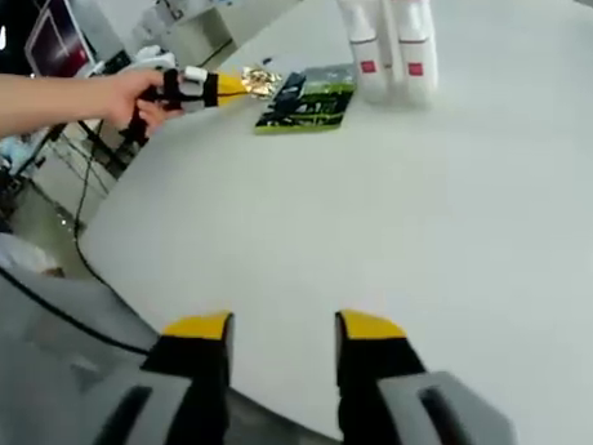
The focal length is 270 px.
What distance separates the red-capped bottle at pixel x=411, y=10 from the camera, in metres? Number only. 0.169
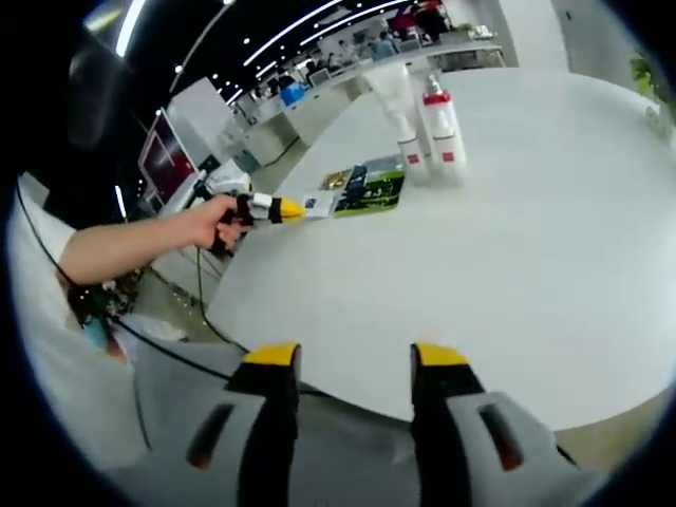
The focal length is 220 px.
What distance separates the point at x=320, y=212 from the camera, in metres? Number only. 0.401
